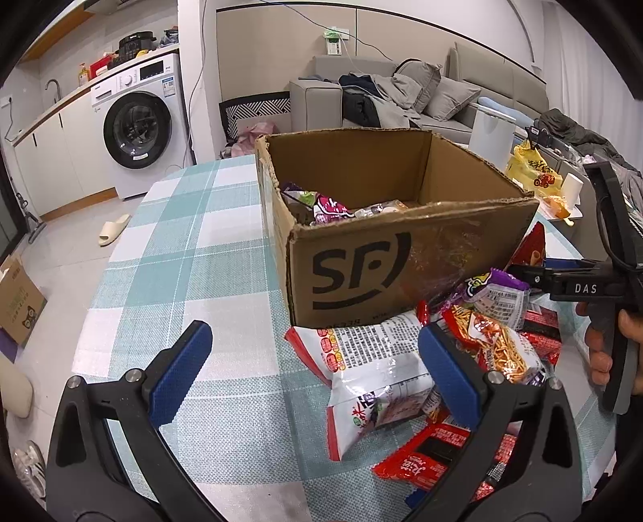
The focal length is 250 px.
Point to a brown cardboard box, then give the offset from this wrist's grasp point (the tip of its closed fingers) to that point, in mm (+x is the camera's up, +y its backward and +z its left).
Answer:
(402, 257), offset (31, -19, -56)

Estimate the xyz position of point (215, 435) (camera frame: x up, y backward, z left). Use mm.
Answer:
(-139, -137, 75)

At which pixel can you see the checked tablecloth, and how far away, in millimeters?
(193, 249), 299 millimeters

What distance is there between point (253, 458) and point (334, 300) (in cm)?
13.3

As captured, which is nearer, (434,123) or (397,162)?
(397,162)

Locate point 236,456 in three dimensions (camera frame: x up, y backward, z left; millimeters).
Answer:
(-148, -125, 56)

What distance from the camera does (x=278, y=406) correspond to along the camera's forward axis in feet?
0.530

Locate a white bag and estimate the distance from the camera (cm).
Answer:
(374, 366), 13.2 cm

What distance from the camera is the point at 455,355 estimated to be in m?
0.078

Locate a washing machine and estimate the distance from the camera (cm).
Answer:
[137,127], 129.4 cm

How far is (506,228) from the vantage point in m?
0.165

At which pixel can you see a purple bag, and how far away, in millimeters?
[498, 288], 144 millimeters

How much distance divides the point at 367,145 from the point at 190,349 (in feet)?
0.942

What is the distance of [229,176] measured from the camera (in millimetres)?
465

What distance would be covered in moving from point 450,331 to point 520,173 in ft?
3.315

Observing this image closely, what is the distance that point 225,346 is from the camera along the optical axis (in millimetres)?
200

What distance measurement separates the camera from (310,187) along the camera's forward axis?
30.3 centimetres

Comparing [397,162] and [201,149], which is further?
[201,149]

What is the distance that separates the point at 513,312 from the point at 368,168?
24.0cm

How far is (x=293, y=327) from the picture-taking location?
175mm

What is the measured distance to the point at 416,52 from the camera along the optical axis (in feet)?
6.282

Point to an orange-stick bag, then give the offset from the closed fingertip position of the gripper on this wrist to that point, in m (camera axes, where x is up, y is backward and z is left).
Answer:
(494,345), offset (-0.029, 0.005, -0.123)

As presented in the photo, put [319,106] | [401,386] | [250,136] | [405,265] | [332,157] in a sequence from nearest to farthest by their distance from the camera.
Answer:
[401,386], [405,265], [332,157], [319,106], [250,136]
